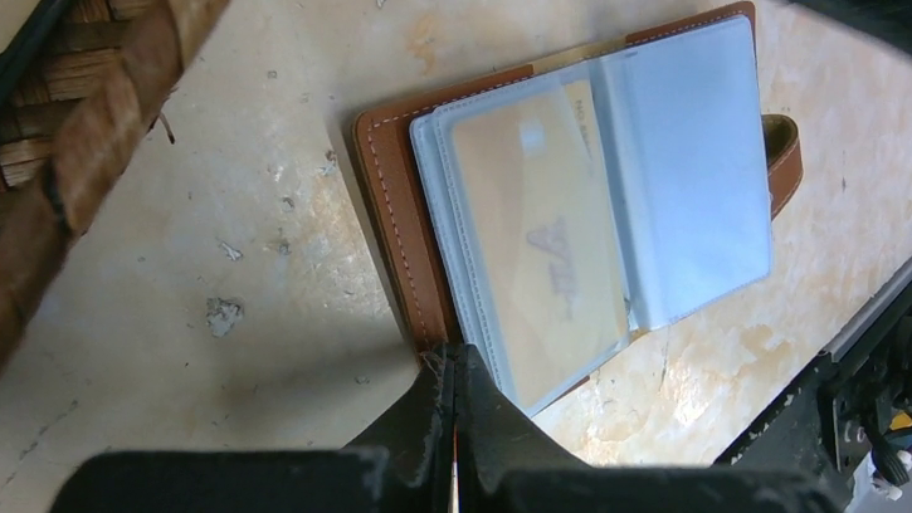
So how long's the gold card at (526,145)? A rough figure will do. 0.09 metres.
